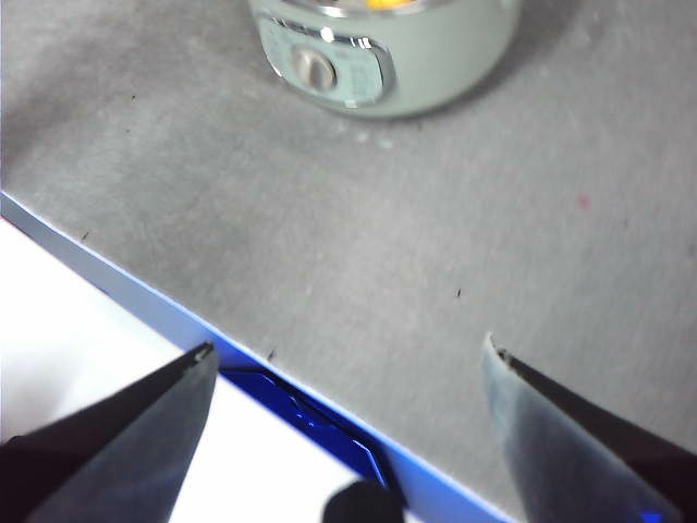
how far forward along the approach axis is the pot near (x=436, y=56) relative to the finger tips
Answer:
Around 29.3 cm to go.
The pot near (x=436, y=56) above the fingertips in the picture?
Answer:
Yes.
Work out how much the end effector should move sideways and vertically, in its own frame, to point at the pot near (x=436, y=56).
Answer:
The gripper should go 6.1 cm right and 8.1 cm up.
